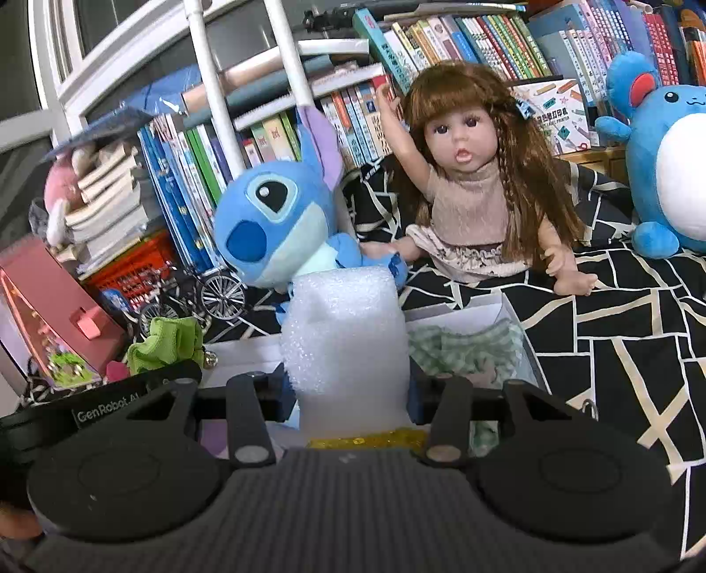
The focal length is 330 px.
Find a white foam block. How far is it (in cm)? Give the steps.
Position in the image: (344, 335)
Edges: (284, 361), (407, 344)
Apparent size = sqrt((407 - 284)**2 + (361 - 344)**2) = 124 px
Real size ~ 4.7 cm
Depth = focal length * real size / apparent size = 330 * 4.7 / 124 = 12.5 cm
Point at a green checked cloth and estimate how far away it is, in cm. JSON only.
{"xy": [440, 351], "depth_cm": 18.0}
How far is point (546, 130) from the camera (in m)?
0.33
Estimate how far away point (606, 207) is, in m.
0.30
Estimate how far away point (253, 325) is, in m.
0.41
